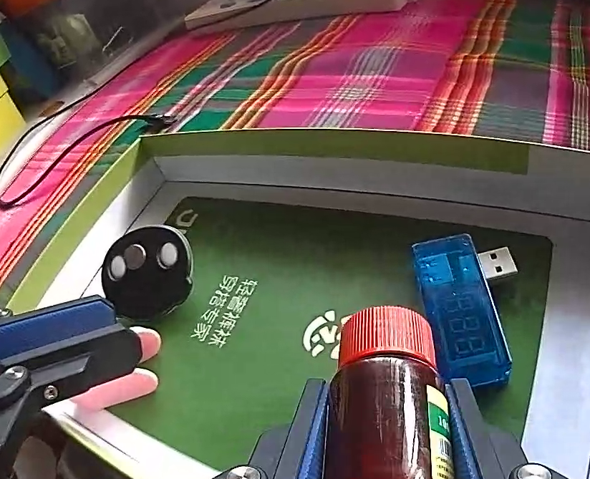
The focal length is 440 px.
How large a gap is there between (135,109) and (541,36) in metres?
0.341

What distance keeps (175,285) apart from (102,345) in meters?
0.047

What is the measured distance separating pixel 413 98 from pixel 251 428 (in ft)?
0.651

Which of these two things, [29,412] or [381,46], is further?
[381,46]

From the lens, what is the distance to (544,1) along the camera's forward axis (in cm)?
31.4

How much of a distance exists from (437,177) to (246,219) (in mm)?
91

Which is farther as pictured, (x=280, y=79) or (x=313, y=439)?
(x=280, y=79)

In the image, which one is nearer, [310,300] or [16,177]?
[310,300]

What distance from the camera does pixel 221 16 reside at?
1.442ft

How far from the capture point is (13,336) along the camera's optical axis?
0.140 meters

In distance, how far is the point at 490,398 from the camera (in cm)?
11.9

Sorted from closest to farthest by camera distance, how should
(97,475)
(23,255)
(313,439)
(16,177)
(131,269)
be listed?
(313,439)
(97,475)
(131,269)
(23,255)
(16,177)

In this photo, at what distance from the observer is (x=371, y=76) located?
274 mm

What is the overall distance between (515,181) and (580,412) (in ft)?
0.289

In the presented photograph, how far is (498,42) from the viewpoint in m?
0.271

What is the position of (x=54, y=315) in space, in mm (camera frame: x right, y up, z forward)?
(-96, -26, 152)

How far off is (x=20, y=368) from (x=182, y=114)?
0.814ft

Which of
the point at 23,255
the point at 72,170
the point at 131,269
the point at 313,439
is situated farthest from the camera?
the point at 72,170

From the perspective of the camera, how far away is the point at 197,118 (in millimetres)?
308

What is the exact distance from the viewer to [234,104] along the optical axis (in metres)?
0.304

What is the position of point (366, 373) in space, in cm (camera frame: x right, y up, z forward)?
(1.7, -3.3, 10.3)

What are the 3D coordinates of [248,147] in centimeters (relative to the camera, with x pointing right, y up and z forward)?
(-2.3, 4.4, 20.7)

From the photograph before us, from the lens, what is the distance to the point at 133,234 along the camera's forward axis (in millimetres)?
190
